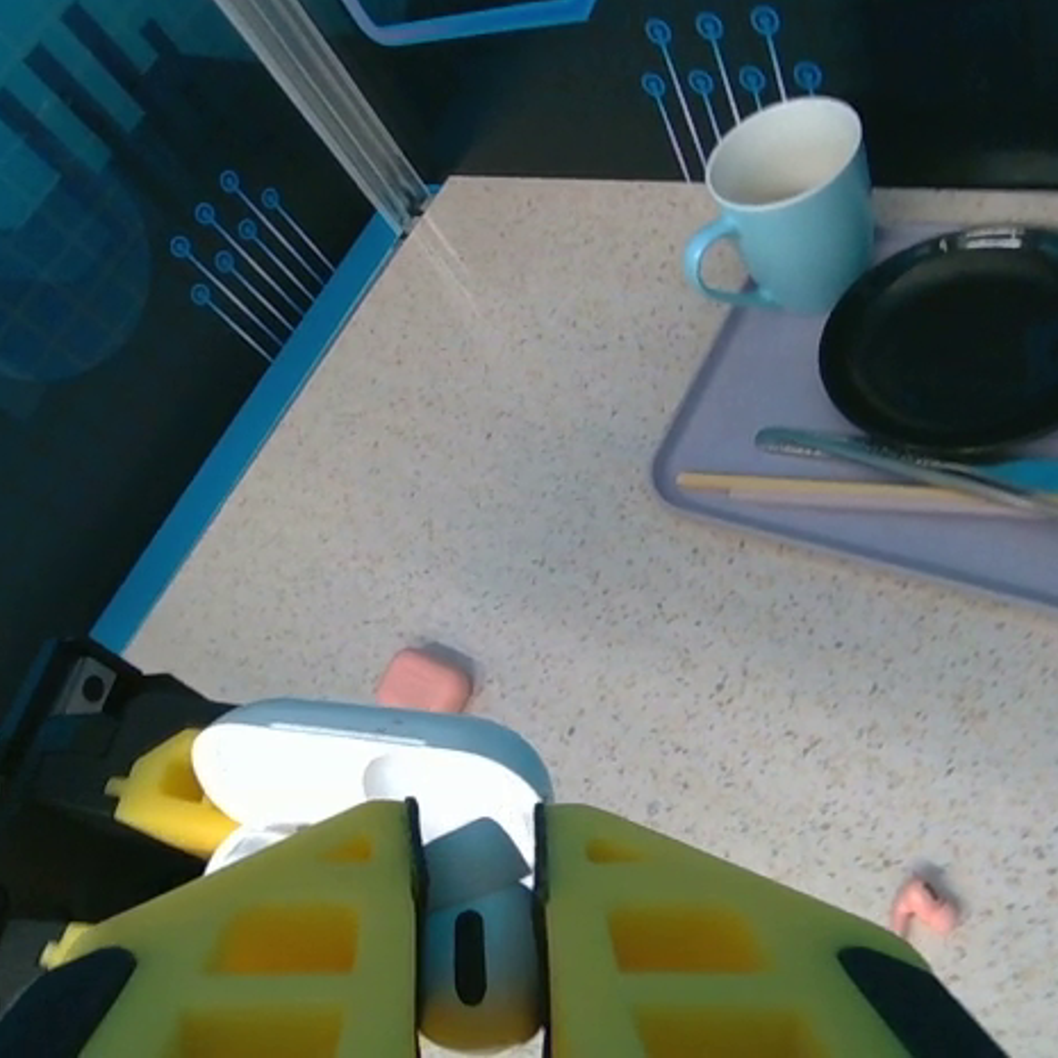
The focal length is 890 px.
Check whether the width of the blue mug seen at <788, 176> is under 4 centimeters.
no
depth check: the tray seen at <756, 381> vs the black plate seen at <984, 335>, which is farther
The tray, I'd say.
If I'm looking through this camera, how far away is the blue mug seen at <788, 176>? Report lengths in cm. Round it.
About 52 centimeters.
